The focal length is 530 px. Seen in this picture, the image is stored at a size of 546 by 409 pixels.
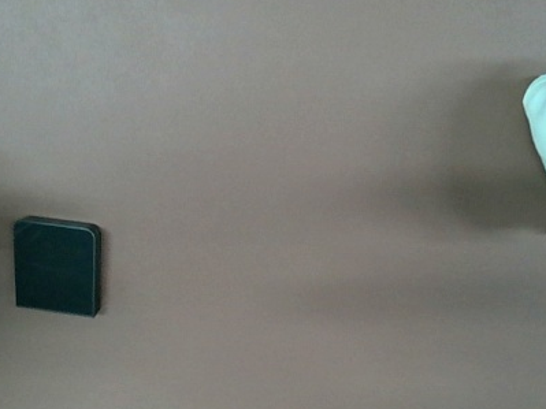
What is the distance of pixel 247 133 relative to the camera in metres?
0.442

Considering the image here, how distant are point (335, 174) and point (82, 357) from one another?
0.291 metres

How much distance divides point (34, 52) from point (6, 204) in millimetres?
132

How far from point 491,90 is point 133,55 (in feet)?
0.937

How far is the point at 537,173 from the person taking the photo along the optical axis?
17.25 inches

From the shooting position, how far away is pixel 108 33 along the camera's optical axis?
1.414 feet

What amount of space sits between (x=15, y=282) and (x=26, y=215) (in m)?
0.060

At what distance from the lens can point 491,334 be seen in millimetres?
467

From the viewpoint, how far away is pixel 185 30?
0.428 metres

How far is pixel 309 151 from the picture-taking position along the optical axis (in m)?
0.443

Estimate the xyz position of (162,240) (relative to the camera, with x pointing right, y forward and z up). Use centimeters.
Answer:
(-9.7, 46.3, -3.2)

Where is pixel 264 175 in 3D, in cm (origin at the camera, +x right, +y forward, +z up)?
(-0.7, 44.8, 2.3)

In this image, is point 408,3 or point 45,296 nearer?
point 408,3

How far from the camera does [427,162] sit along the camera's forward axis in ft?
1.445

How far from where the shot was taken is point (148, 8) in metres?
0.426

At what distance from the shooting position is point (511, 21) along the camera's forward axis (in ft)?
1.367

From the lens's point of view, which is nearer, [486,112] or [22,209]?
[486,112]

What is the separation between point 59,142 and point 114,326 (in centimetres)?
17.0

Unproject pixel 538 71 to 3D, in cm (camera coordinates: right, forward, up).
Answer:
(20.7, 42.3, 10.3)

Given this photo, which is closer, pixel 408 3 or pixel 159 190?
pixel 408 3

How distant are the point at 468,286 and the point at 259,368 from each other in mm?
203
